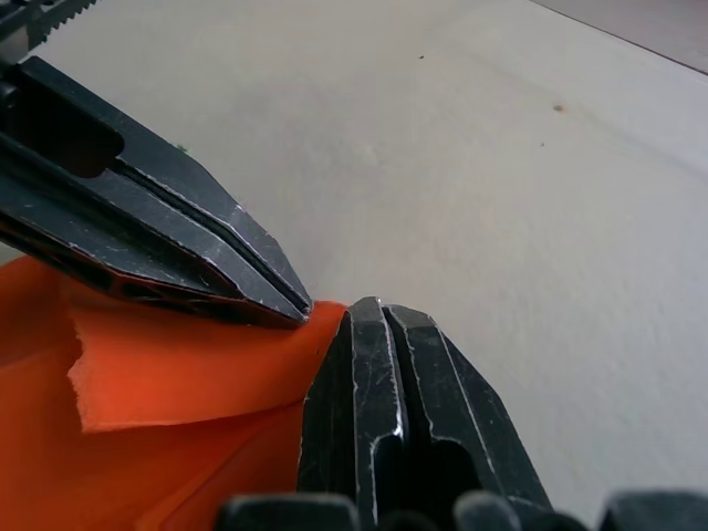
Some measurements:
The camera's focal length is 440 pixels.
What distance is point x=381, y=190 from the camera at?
Roughly 12 centimetres.
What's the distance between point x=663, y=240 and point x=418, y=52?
Roughly 10 centimetres.
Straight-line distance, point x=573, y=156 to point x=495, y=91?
Roughly 3 centimetres.
